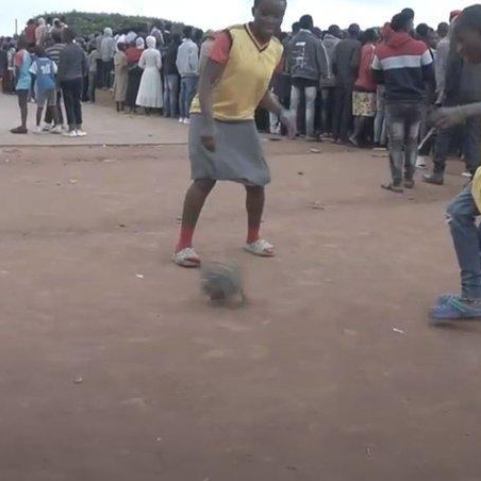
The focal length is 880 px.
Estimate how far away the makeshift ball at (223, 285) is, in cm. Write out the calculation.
Edge pixels: (200, 283), (243, 283)
True span ≈ 23.3 cm
Span in pixels = 243 - 200 = 43 px
Depth = focal length · true span / span in pixels = 880 · 23.3 / 43 = 476.8 cm
